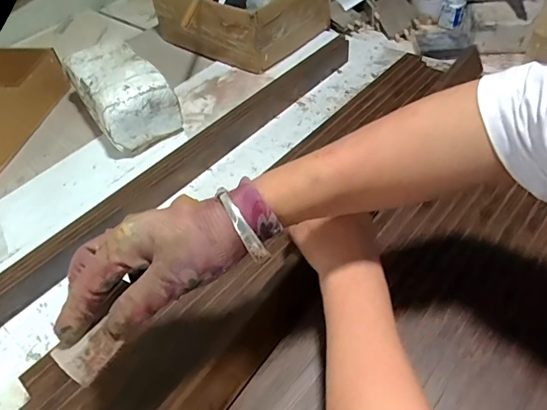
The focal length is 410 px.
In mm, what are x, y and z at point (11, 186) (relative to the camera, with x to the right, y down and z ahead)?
(-443, -32, 701)

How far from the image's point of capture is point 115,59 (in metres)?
0.719

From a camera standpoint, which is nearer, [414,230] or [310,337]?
[310,337]

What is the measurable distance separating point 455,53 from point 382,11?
8.89 inches

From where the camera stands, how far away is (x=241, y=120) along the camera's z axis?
27.16 inches

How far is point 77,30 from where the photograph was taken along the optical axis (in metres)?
1.136

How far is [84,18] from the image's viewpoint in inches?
45.58

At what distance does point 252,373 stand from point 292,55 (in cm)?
72.0

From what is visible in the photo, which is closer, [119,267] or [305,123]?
[119,267]

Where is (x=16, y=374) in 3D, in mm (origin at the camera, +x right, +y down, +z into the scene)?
(-287, 189, 462)

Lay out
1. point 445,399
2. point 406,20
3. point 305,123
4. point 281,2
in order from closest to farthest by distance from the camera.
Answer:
point 445,399 < point 305,123 < point 281,2 < point 406,20

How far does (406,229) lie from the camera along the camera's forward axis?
47.4 centimetres

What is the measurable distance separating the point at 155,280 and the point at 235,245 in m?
0.056

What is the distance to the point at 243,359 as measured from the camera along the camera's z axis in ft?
1.299

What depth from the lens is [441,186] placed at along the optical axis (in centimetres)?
30.1

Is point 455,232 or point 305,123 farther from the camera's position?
point 305,123

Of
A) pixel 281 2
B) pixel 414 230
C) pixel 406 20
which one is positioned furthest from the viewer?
pixel 406 20

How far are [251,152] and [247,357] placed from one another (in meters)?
0.375

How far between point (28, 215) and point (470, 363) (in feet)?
2.036

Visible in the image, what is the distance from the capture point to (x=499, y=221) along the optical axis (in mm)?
471

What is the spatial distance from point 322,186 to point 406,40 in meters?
0.771

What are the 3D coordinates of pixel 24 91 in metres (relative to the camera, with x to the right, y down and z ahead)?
(-0.521, -0.237, 0.867)

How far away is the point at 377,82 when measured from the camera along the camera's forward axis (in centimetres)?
69.1
